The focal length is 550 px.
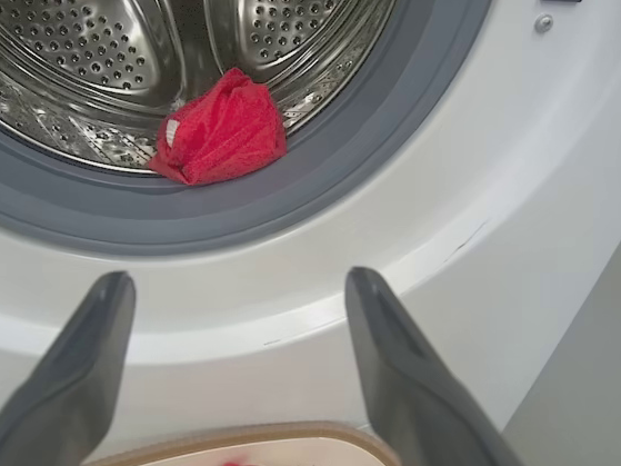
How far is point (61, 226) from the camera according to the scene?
29.0cm

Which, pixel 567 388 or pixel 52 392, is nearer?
pixel 52 392

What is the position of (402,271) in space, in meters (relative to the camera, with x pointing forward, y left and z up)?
(0.347, -0.056, -0.024)

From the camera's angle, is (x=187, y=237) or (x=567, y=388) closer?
(x=187, y=237)

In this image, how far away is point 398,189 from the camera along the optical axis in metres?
0.320

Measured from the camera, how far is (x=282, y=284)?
0.348 meters

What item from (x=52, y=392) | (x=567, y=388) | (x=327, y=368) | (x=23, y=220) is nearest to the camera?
(x=52, y=392)

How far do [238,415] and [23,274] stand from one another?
185mm

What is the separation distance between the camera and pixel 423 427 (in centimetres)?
7.2

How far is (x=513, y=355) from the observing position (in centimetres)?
41.3

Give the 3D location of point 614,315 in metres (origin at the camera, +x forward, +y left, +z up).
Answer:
(0.753, -0.389, -0.104)

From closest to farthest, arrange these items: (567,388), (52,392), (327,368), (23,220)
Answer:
1. (52,392)
2. (23,220)
3. (327,368)
4. (567,388)

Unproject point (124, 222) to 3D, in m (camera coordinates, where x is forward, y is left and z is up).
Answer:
(0.300, 0.106, 0.005)

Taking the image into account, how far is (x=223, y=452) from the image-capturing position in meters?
0.402

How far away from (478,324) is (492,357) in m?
0.042

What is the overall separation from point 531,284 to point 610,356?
0.409 meters

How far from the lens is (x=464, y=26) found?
0.260 metres

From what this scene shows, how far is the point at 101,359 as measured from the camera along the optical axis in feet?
0.271

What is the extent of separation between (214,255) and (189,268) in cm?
1.8

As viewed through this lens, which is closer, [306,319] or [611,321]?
[306,319]

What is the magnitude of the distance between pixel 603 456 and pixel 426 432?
2.020ft

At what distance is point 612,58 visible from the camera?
0.277 m

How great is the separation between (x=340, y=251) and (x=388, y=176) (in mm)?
58
